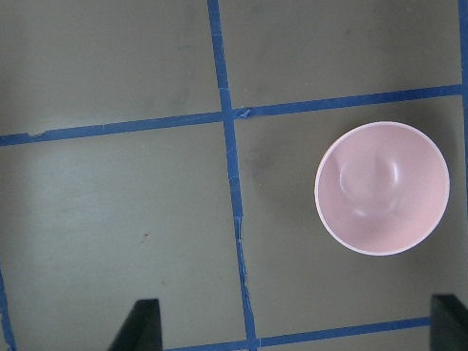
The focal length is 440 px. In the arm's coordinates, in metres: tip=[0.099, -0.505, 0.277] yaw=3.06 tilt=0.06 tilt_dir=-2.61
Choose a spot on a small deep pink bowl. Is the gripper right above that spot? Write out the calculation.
Small deep pink bowl: pixel (382, 181)
Going straight down, the gripper lands at: (261, 187)
Gap right in the image: about 0.121 m
Gap up in the image: about 0.002 m
Image right, in the arm's axes = (cos(yaw), sin(yaw)) = (cos(3.06), sin(3.06)) = (-0.997, 0.082)
Image up, in the arm's axes = (-sin(yaw), cos(yaw)) = (-0.082, -0.997)
Move = gap right * image right + gap up * image up = 0.121 * (-0.997, 0.082) + 0.002 * (-0.082, -0.997) = (-0.121, 0.008) m
Goal = tip + move = (0.099, -0.505) + (-0.121, 0.008) = (-0.022, -0.497) m
Length of the move = sqrt((-0.121)^2 + 0.008^2) = 0.121 m
Lined up (within 0.02 m)? 0.121 >= 0.02, so no
